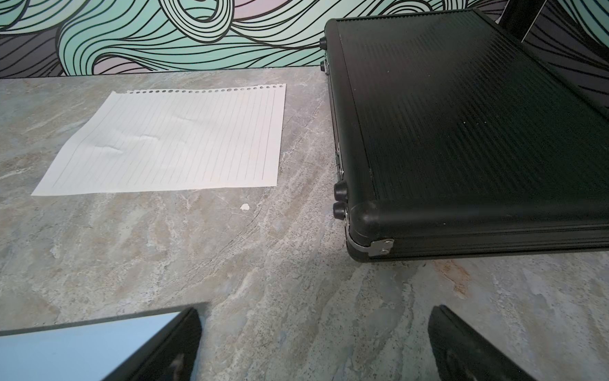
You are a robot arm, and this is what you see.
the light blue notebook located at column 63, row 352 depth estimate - 15 cm
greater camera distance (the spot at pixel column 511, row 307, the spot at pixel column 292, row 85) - The spot at pixel column 292, row 85
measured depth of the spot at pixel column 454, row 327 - 8 cm
